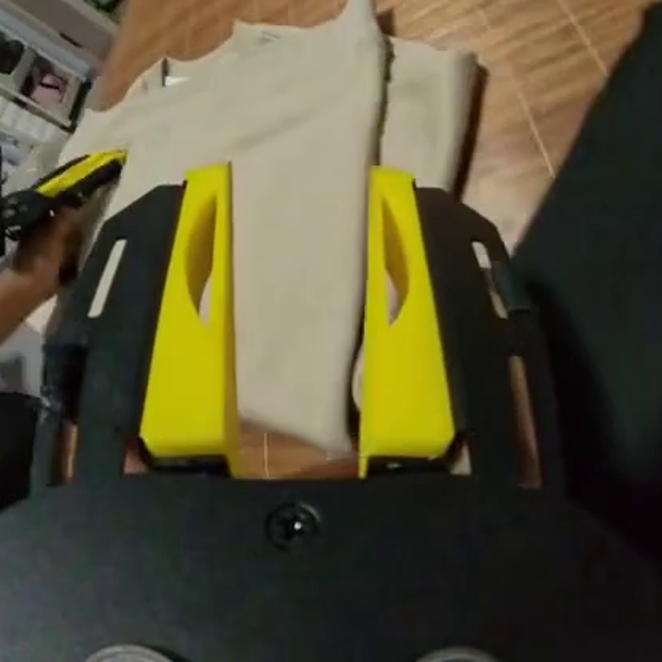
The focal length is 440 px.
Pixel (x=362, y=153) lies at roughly 28.5 centimeters from the camera.
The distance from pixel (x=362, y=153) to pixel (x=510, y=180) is 10.2 centimeters.
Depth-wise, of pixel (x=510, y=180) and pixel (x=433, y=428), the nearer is pixel (x=433, y=428).
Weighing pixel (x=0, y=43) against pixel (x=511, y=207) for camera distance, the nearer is pixel (x=511, y=207).
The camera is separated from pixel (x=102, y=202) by 45.7 centimeters.
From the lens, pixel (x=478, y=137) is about 26.3 centimeters away.
